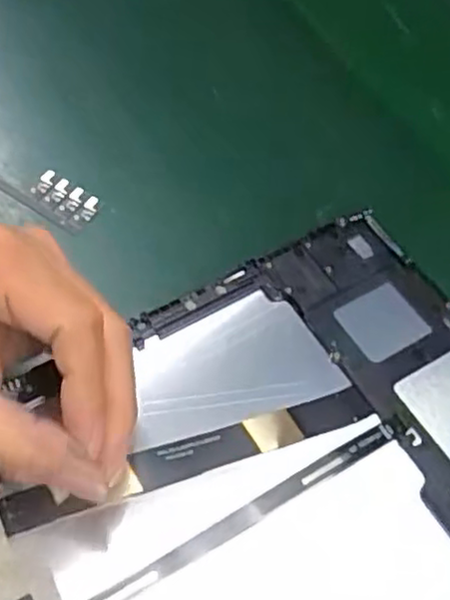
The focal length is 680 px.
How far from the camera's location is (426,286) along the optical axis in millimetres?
316

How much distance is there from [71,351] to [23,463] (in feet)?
0.127

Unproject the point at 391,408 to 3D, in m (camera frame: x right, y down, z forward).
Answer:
(0.063, 0.041, 0.284)

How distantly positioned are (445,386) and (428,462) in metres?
0.032

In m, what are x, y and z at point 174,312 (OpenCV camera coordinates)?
(-0.022, 0.005, 0.291)

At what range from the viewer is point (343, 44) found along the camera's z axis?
0.443 m

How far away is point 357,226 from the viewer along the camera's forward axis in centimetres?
32.1

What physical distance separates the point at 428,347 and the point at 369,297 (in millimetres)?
31

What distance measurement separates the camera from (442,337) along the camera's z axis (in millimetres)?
301

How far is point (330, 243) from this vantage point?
318 millimetres

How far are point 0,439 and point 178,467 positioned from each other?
76 mm

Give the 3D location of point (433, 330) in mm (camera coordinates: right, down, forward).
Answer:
(85, 12, 301)

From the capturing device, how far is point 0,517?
24.7cm

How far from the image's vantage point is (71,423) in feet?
0.678

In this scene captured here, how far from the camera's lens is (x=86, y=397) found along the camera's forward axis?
209 millimetres

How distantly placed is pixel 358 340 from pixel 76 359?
134 millimetres

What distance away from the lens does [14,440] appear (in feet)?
0.684
